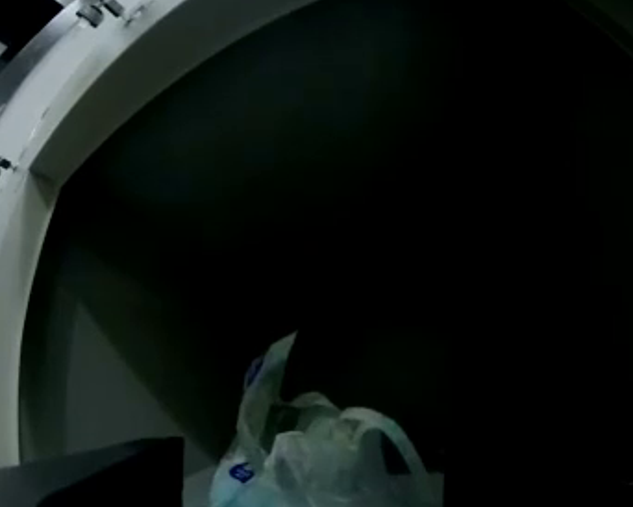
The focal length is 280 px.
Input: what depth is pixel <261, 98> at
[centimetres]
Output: around 12.3 centimetres
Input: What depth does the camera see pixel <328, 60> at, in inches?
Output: around 4.3 inches
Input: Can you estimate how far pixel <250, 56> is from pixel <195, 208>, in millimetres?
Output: around 101 millimetres
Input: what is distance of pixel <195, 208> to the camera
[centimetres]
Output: around 17.6 centimetres
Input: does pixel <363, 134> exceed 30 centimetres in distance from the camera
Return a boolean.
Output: false
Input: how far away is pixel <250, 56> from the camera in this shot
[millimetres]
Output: around 106 millimetres
